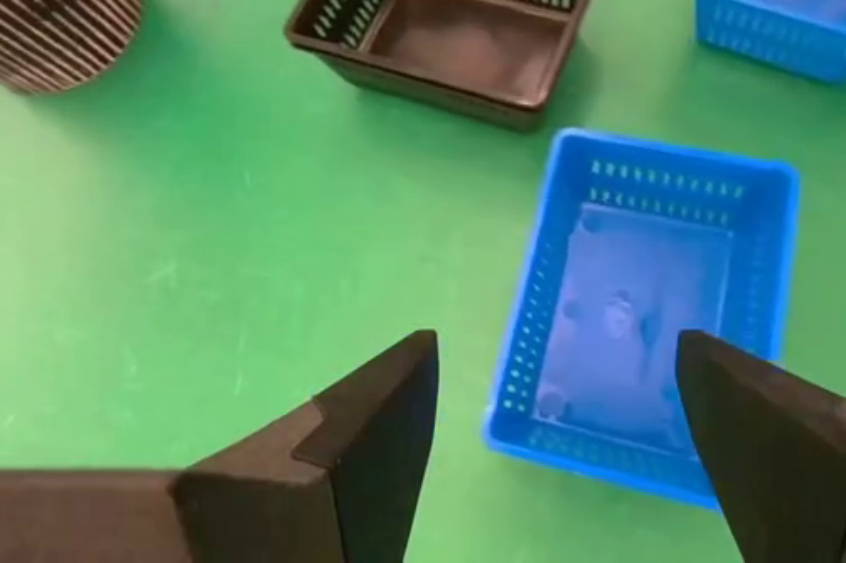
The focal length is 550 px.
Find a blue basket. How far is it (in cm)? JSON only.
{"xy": [661, 248], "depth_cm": 30.0}
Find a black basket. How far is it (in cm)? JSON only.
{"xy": [444, 31], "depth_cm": 35.8}
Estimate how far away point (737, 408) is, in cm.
8.2
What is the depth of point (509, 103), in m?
0.284
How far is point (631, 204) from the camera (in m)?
0.301
